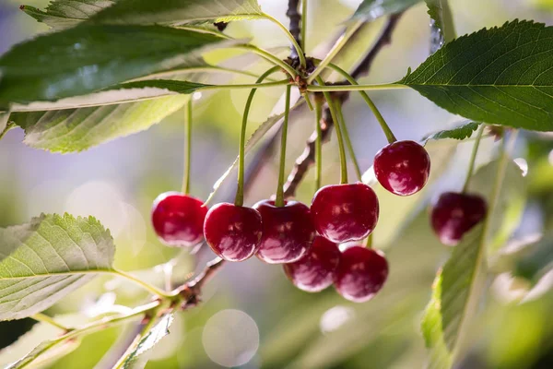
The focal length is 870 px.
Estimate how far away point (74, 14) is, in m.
0.272
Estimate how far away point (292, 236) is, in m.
0.282
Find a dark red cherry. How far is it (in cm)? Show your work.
Position in the image: (345, 211)
Opposite edges: (311, 215), (378, 208)
Span in pixels = √((378 - 311)² + (215 - 208)²) = 67 px
Real span ≈ 2.1 cm
Depth = focal length · real span / span in pixels = 870 · 2.1 / 67 = 27.3 cm
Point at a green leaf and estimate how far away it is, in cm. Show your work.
Position in the image: (93, 124)
Opposite edges: (25, 135), (185, 101)
Span in pixels = √((185 - 25)² + (135 - 101)²) = 164 px
Real span ≈ 5.7 cm
Depth = focal length · real span / span in pixels = 870 · 5.7 / 164 = 30.2 cm
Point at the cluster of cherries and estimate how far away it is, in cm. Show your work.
Position in the image: (318, 227)
Opposite edges: (163, 241), (484, 208)
Span in pixels = √((484 - 163)² + (241 - 208)²) = 323 px
Real span ≈ 10.5 cm
Depth = focal length · real span / span in pixels = 870 · 10.5 / 323 = 28.3 cm
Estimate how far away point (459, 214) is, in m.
0.369
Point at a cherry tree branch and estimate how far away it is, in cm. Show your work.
Position in the image: (326, 114)
Opposite edges: (284, 196), (398, 13)
Span in pixels = √((398 - 284)² + (196 - 13)²) = 216 px
Real span ≈ 8.3 cm
Depth = focal length · real span / span in pixels = 870 · 8.3 / 216 = 33.4 cm
